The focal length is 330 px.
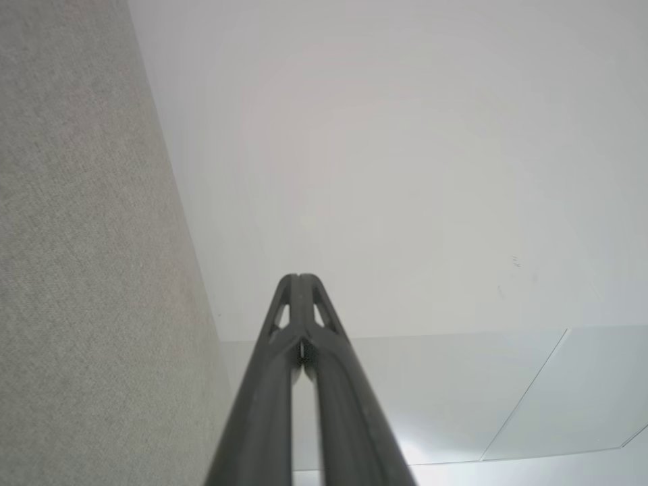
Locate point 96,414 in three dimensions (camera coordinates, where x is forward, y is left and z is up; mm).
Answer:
(218, 158, -120)

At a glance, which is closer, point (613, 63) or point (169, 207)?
point (169, 207)

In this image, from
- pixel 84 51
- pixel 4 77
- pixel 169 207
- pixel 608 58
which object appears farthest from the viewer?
pixel 608 58

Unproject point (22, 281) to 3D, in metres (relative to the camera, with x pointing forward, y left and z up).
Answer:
(0.161, 0.159, -0.021)

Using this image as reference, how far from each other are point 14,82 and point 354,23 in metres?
0.384

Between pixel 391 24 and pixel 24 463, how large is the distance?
1.763ft

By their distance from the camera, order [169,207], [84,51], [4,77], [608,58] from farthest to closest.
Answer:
[608,58] > [169,207] > [84,51] > [4,77]

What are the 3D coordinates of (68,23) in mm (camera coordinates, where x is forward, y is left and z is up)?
(198, 169, 146)

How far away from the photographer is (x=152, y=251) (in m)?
0.307

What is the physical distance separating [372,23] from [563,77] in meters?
0.272

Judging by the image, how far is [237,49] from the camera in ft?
1.397

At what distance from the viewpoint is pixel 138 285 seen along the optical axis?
278 mm

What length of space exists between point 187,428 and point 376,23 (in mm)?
549

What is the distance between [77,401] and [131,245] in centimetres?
12.1

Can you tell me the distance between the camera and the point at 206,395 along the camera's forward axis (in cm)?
45.5

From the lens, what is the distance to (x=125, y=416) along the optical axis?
0.253 metres

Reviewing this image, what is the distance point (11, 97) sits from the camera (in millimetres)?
153

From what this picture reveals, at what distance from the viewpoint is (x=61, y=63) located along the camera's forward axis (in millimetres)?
191

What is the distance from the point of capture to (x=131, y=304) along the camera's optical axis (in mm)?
266

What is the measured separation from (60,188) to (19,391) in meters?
0.116

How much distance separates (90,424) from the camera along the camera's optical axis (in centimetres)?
21.3

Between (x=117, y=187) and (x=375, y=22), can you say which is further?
(x=375, y=22)

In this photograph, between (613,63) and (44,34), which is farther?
(613,63)
